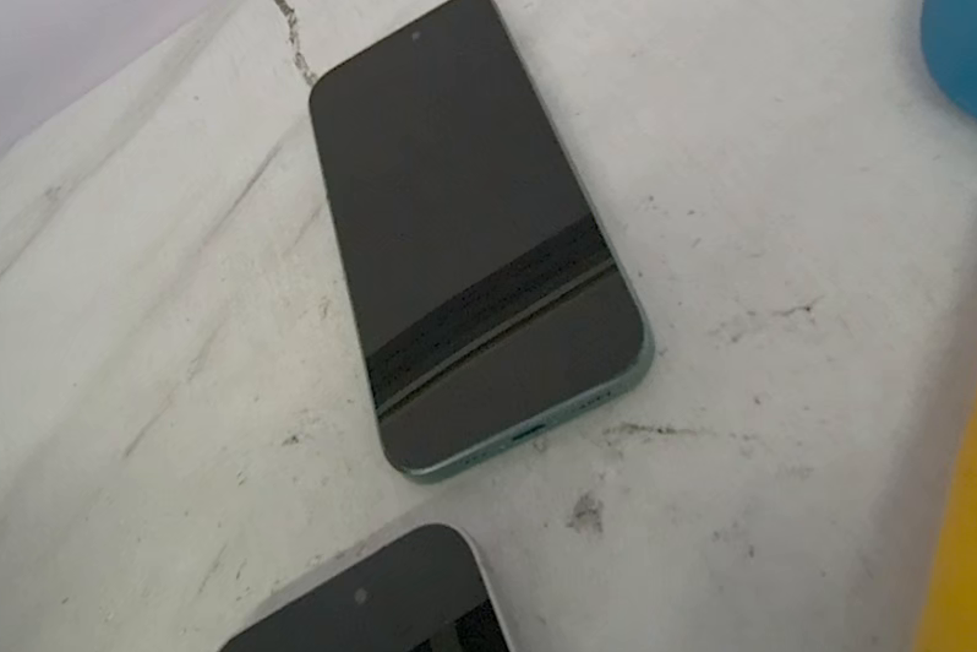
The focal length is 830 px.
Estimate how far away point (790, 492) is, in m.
0.168
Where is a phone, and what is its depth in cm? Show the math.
Location: (496, 315)
Edges: (348, 285), (576, 176)
Apparent size = √((576 − 348)² + (285 − 176)²) = 253 px
True size ≈ 7.0 cm
Distance = focal length × true size / apparent size = 830 × 7.0 / 253 = 23.0 cm
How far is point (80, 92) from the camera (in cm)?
39.6
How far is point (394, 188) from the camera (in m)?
0.250
